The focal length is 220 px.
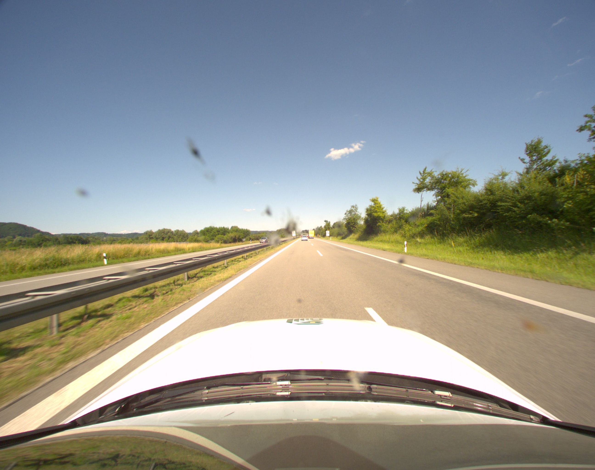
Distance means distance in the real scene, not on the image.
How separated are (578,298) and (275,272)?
8471 millimetres

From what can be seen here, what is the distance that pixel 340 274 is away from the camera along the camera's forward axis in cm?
863

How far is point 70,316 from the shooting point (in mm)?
4417

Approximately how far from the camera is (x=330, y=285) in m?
6.68

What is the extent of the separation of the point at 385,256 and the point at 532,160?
13.3 meters

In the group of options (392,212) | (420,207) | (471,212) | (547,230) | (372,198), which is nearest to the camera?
(547,230)

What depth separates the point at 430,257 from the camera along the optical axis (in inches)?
531

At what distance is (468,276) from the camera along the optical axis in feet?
25.2

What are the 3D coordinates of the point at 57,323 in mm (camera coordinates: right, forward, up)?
(-3963, 3621, -1443)

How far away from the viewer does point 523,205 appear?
467 inches

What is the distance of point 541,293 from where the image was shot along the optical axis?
5.44m

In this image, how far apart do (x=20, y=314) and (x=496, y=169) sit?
21.4 meters

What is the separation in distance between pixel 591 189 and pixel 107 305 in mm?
17845

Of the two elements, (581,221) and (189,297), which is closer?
(189,297)

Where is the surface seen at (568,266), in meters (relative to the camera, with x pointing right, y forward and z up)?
(10.35, 8.65, -1.25)

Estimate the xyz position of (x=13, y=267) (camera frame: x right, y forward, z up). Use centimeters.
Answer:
(-2024, 1565, -231)

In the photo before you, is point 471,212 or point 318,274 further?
point 471,212

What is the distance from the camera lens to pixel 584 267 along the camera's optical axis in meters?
8.14

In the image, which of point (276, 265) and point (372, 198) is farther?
point (372, 198)

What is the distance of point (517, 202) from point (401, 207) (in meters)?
25.7

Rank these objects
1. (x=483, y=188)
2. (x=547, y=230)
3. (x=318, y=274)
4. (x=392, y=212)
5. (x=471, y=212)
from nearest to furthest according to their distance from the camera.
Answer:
(x=318, y=274) → (x=547, y=230) → (x=483, y=188) → (x=471, y=212) → (x=392, y=212)

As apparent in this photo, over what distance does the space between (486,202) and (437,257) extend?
224 inches

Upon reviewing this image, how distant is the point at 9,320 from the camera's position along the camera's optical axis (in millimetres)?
2804
